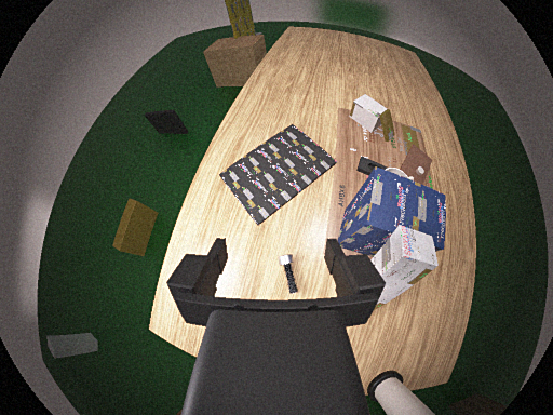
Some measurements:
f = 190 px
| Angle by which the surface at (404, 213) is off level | 0 degrees |
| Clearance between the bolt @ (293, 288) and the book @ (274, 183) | 0.085 metres |
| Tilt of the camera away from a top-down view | 20 degrees |
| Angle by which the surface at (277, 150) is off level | 0 degrees |
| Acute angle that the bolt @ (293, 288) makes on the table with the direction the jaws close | 77 degrees |
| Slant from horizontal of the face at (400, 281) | 63 degrees |
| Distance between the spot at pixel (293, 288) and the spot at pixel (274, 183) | 0.237 metres |
